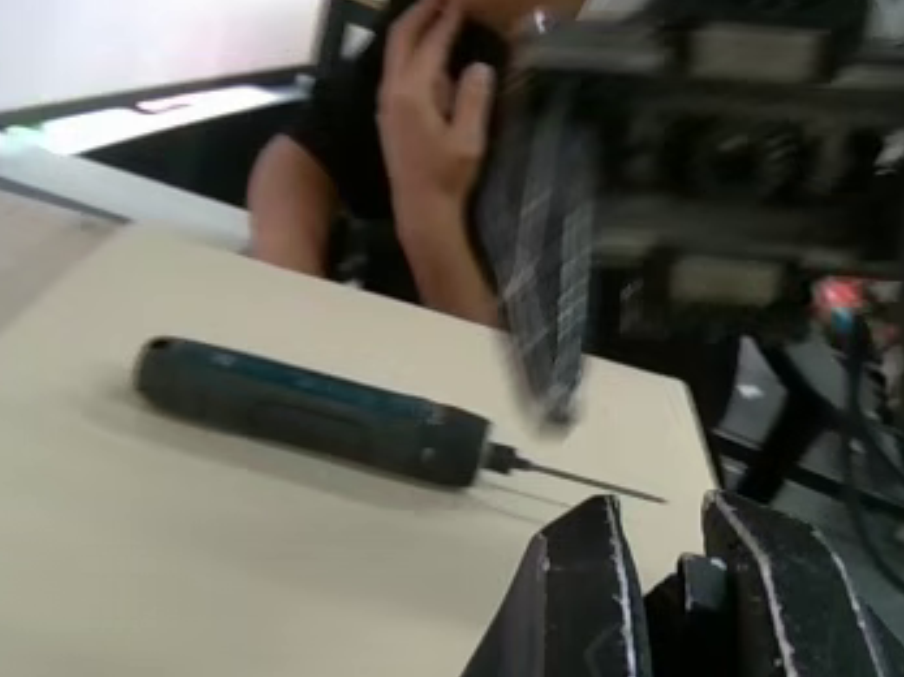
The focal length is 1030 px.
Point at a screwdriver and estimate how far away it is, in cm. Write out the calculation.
Position in the image: (308, 410)
Edges: (389, 472), (409, 397)
Size in the image = sqrt((409 - 389)**2 + (472 - 397)**2) = 78 px
Physical size ~ 3.7 cm
Distance = focal length * physical size / size in the image = 1030 * 3.7 / 78 = 48.9 cm
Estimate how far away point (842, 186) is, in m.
0.166
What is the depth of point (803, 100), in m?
0.157
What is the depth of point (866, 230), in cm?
17.0
